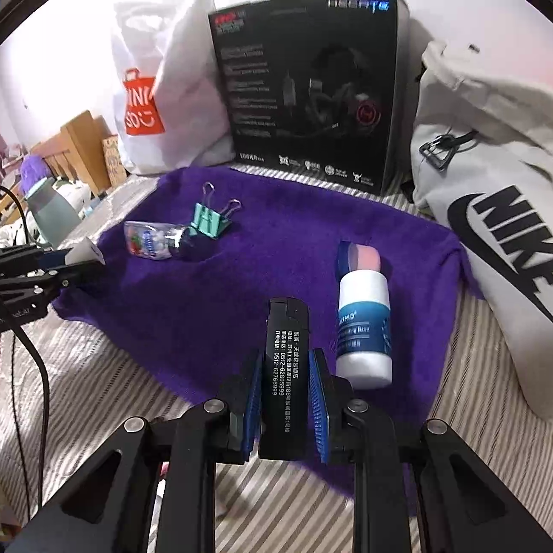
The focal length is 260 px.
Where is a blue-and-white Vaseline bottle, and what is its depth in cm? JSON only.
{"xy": [364, 340], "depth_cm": 14.7}
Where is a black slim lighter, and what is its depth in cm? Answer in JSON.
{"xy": [286, 360], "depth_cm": 11.8}
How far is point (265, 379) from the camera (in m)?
0.11
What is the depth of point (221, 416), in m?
0.07
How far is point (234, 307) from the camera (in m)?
0.21
